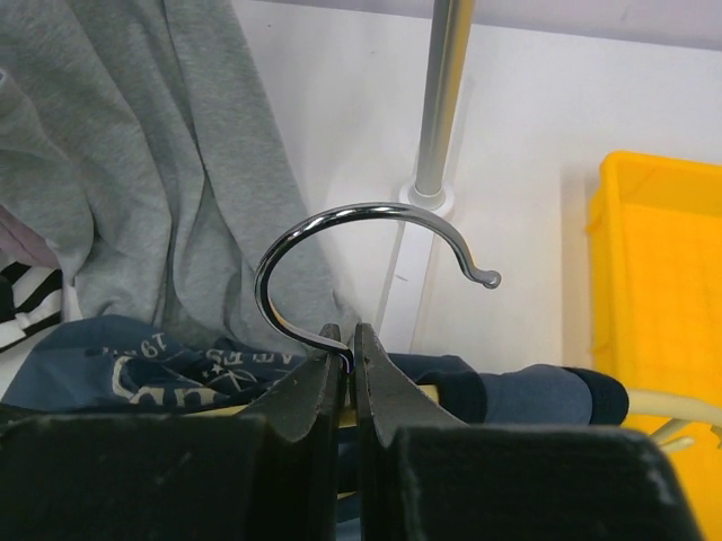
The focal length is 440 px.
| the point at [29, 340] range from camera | 39.3 cm |
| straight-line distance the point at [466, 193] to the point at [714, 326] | 26.4 cm |
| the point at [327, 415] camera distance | 7.8 cm |
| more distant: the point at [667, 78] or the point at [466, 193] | the point at [667, 78] |
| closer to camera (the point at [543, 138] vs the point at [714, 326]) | the point at [714, 326] |
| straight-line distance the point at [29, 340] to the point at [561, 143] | 57.5 cm |
